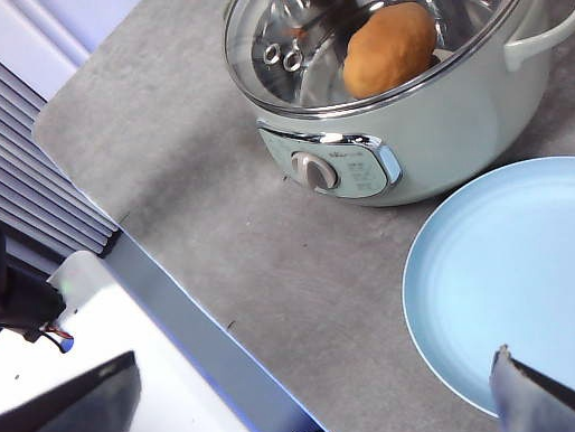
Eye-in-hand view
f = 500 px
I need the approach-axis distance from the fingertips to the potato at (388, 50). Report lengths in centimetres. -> roughly 30.3 centimetres
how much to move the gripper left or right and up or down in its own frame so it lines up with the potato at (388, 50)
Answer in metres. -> right by 0.055 metres and up by 0.086 metres
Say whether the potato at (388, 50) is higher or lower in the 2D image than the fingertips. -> higher
